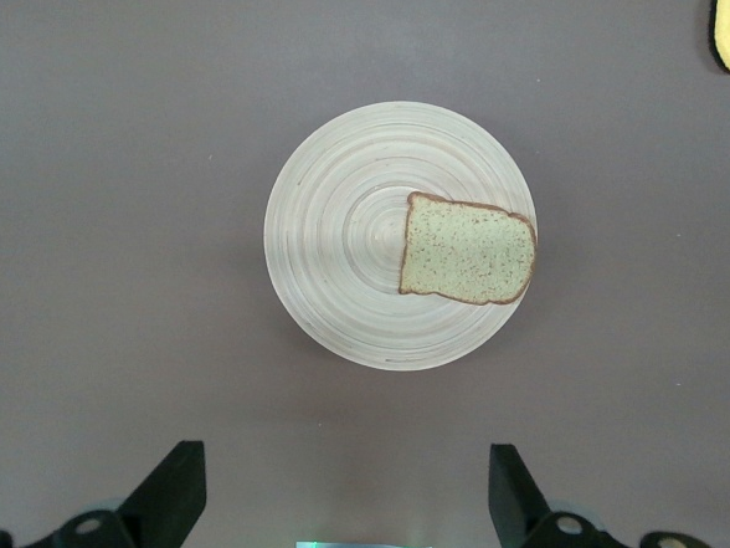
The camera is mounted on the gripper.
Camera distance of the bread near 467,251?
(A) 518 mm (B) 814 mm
(A)
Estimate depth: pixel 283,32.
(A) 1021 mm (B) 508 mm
(B)
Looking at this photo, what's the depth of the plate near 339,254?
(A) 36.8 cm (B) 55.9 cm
(B)
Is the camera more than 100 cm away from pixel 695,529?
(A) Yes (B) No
(B)
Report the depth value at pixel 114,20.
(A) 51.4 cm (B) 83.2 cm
(A)
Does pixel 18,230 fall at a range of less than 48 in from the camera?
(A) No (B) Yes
(B)
